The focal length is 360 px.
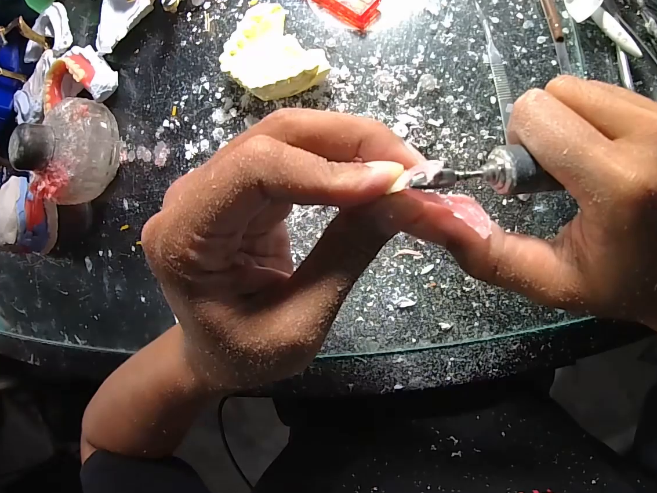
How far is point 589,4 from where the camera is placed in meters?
0.15

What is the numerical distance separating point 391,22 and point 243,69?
9.8cm

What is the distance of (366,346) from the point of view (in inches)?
9.00

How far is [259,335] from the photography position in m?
0.11

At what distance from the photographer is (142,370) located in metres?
0.18

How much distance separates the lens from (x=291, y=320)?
10.9cm

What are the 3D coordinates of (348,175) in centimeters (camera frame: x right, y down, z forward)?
(0.5, -1.9, 9.7)

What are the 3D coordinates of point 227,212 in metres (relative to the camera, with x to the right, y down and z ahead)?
(-0.028, -0.009, 0.094)

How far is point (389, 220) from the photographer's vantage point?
10.7 centimetres

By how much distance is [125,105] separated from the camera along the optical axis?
0.745 ft

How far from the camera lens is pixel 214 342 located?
0.370 feet

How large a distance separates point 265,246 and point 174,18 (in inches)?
8.00

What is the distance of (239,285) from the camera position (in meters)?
0.12

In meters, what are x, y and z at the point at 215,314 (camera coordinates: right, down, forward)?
(-0.036, 0.021, 0.107)
